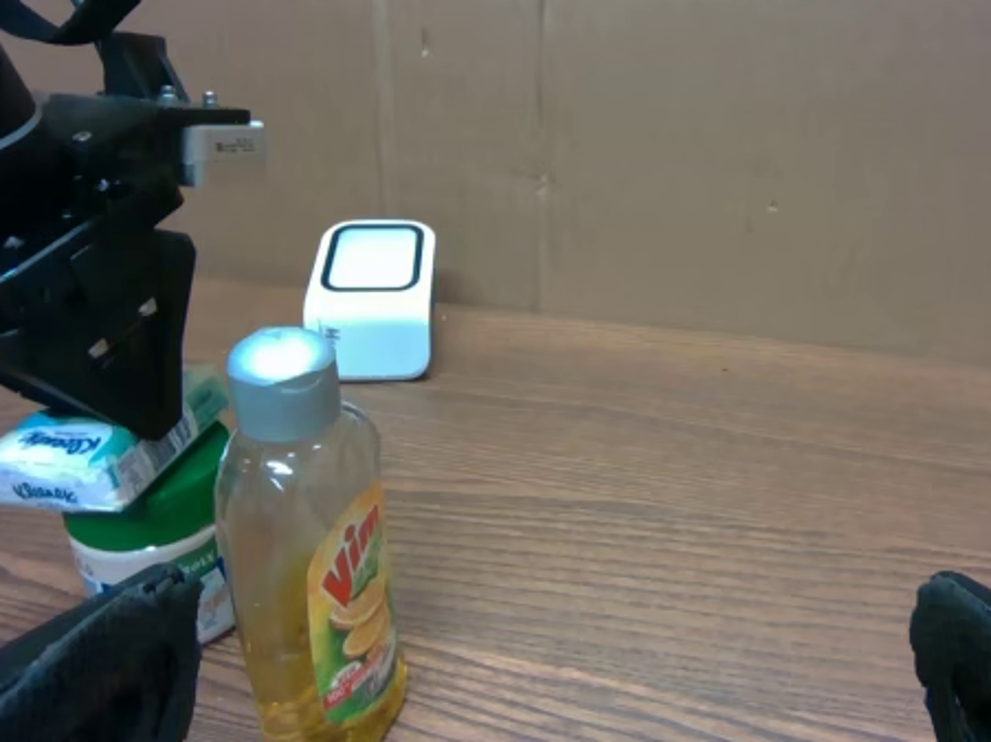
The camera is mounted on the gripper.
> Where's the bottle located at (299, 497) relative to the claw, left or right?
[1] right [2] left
2
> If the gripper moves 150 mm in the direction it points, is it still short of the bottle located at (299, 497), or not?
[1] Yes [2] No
2
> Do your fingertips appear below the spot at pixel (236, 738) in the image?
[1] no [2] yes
1
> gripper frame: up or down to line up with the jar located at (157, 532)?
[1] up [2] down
2
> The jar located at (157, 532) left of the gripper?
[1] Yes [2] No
1
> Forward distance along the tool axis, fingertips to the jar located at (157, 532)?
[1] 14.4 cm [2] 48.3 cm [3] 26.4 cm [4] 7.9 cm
1
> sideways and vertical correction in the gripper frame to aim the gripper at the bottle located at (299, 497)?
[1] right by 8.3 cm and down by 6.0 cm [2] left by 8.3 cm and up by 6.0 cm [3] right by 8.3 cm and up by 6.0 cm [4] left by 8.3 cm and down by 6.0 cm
4
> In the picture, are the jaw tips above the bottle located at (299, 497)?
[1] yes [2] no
2
